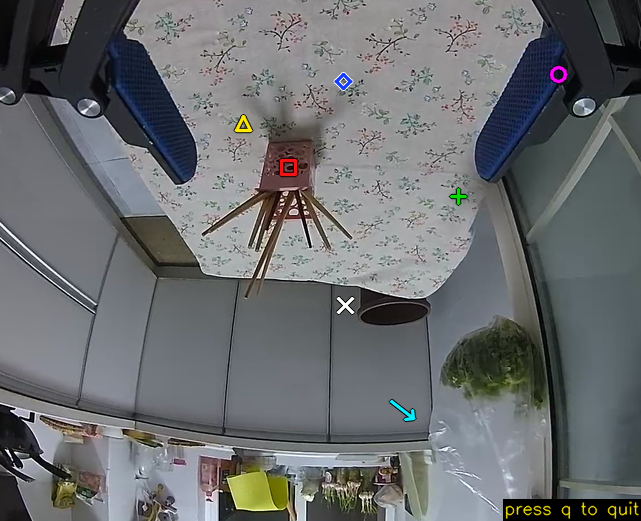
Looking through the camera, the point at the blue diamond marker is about 0.39 metres away.
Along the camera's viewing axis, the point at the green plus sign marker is 0.56 metres out.
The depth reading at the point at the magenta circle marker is 0.06 metres.
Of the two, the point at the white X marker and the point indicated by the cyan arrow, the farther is the point at the white X marker.
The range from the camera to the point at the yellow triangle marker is 0.46 metres.
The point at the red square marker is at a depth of 0.47 metres.
